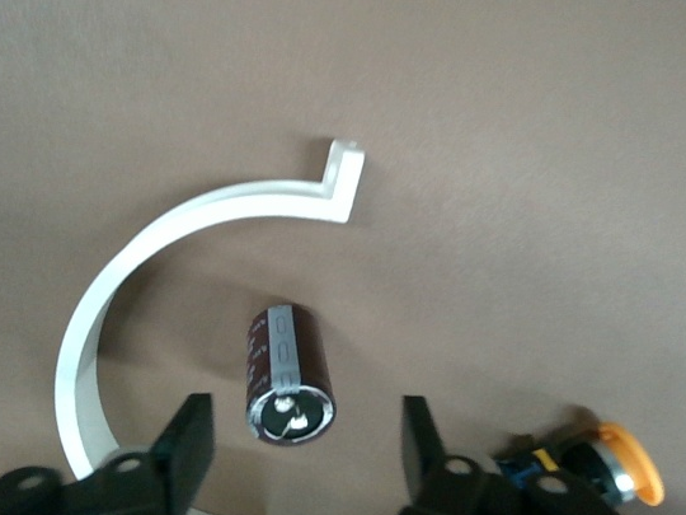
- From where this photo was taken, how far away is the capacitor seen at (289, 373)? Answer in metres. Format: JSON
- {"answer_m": 0.154}
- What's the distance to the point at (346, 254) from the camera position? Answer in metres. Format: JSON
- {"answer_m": 0.200}
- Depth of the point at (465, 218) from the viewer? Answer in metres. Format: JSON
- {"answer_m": 0.205}
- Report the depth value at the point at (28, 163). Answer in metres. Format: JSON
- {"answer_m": 0.171}
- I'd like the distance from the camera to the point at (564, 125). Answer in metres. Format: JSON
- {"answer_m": 0.203}
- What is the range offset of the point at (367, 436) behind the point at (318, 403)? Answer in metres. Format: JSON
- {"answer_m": 0.070}
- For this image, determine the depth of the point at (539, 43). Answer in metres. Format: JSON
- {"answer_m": 0.193}
